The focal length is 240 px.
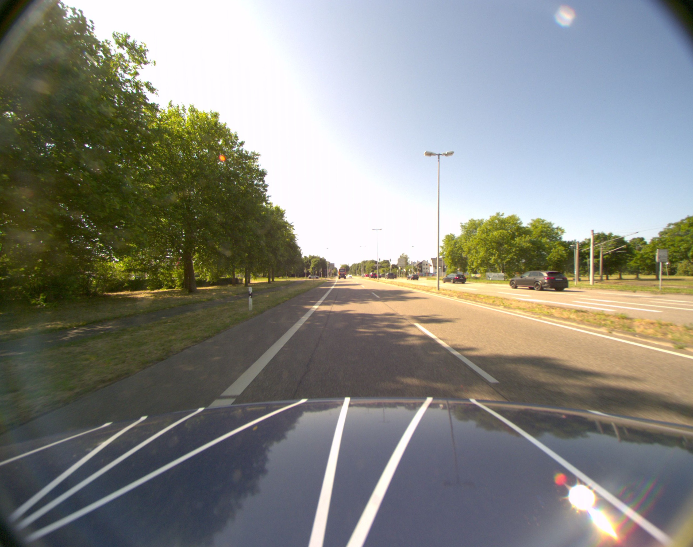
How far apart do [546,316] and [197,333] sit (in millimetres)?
10850

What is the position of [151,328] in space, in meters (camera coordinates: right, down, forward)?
(-6.57, 1.75, 8.14)

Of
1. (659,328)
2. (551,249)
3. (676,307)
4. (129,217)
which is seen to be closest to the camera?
(659,328)

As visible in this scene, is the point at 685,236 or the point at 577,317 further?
the point at 685,236

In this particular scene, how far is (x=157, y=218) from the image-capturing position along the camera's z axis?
12.3 m

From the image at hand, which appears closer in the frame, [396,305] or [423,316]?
[423,316]

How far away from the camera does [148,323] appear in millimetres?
9594

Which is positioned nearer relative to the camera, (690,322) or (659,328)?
(659,328)

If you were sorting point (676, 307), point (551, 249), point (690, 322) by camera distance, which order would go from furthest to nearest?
point (551, 249), point (676, 307), point (690, 322)

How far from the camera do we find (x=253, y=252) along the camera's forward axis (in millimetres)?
24569

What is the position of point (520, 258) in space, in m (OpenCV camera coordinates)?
(34.60, -3.52, 48.74)

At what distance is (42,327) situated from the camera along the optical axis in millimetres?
9403

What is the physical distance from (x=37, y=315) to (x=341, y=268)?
6546 cm

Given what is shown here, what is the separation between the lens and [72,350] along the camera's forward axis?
5.89 metres

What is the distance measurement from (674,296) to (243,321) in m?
26.1

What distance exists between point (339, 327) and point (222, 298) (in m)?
14.2

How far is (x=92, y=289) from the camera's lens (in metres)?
23.6

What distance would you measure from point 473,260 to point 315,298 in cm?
5124

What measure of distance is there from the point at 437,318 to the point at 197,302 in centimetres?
1495

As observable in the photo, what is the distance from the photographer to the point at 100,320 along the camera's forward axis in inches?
408

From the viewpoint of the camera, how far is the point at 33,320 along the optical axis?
1140 cm

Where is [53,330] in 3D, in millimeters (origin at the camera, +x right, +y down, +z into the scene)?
(-10374, 1901, 8586)

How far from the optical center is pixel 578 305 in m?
11.2
